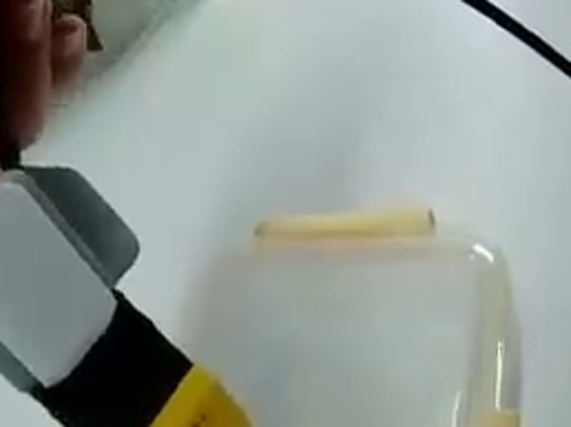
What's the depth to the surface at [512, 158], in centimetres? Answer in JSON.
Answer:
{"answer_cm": 22.5}
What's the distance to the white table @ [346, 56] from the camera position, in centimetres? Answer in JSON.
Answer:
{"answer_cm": 33.8}
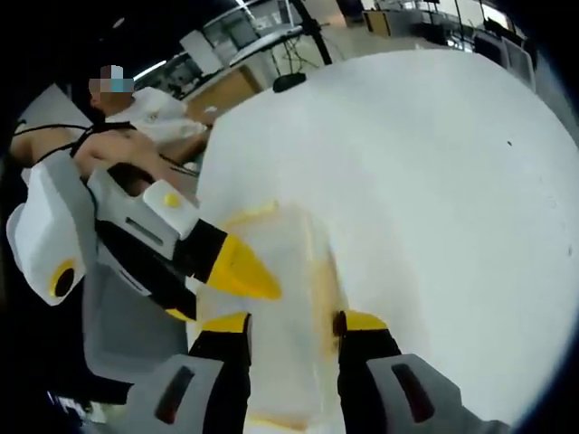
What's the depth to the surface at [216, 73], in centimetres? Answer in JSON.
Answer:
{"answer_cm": 132.6}
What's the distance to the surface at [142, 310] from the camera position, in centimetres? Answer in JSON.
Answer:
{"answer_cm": 20.5}
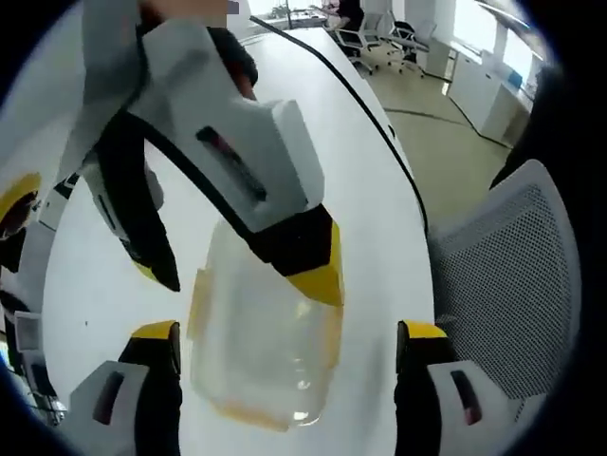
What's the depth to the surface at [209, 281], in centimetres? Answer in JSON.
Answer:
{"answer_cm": 22.4}
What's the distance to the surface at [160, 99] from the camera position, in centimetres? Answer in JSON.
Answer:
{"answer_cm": 3.7}
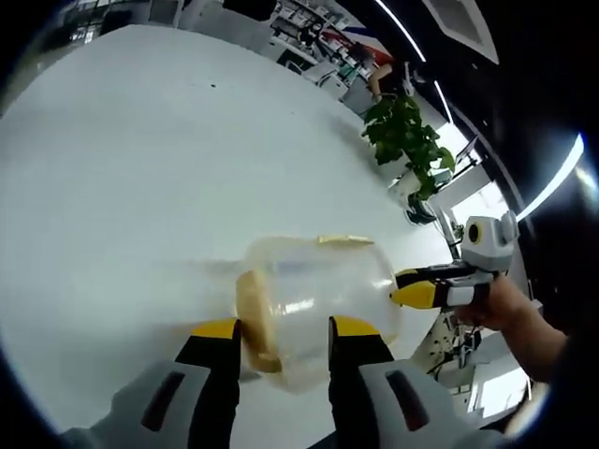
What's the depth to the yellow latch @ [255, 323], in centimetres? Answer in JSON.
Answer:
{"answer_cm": 9.7}
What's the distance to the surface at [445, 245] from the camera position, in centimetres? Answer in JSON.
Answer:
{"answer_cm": 99.3}
